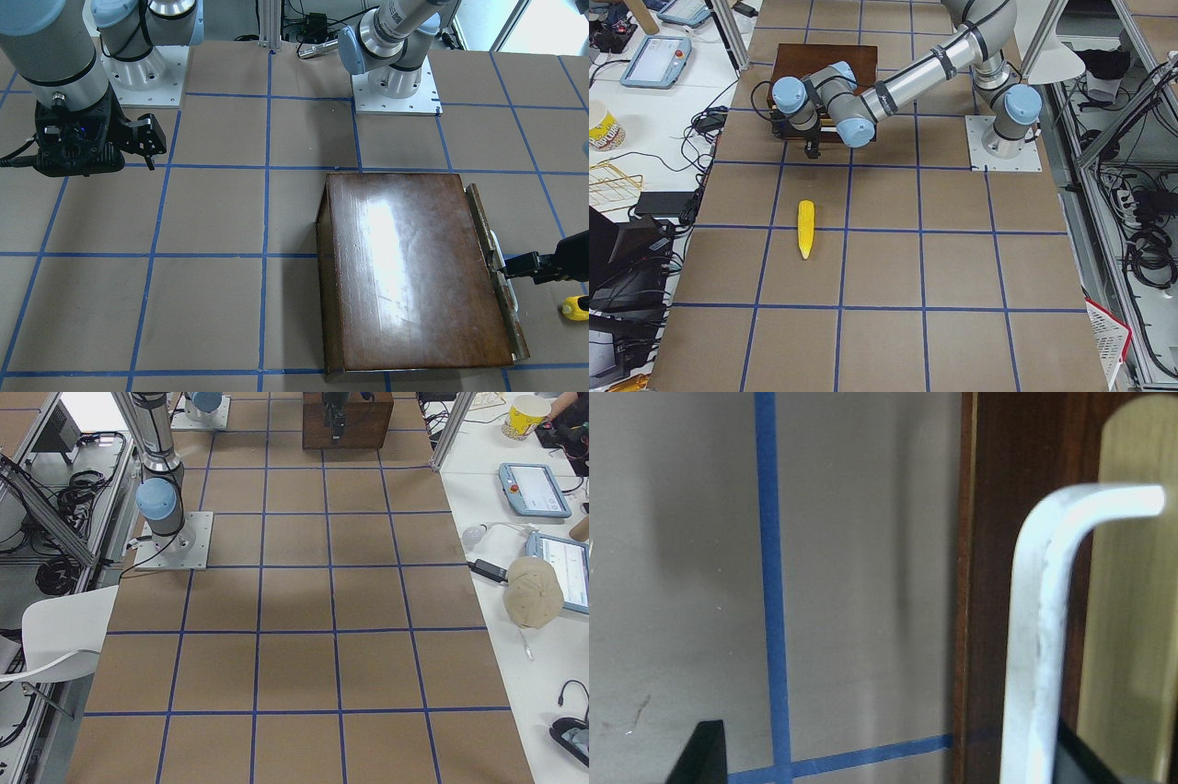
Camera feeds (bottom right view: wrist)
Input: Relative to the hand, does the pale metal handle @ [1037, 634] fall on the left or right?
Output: Confirmed: right.
